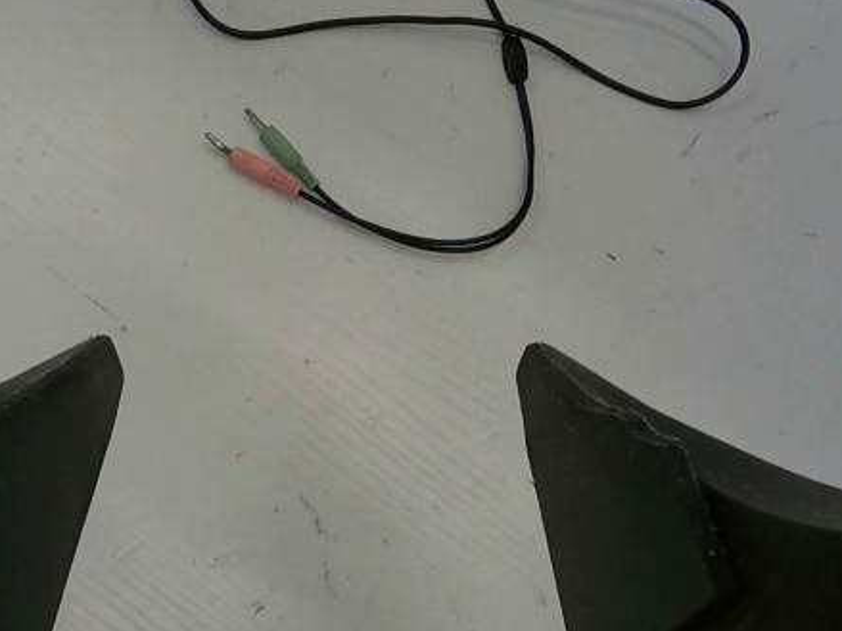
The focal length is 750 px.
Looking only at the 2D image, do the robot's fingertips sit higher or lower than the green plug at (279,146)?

In the 2D image, the robot's fingertips appear lower than the green plug at (279,146).

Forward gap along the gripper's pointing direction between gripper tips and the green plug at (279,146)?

It's 16.1 centimetres.

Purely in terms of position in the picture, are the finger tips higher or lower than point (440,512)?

The finger tips are higher in the picture.

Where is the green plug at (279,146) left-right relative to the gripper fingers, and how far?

2.5 centimetres to the left, roughly.

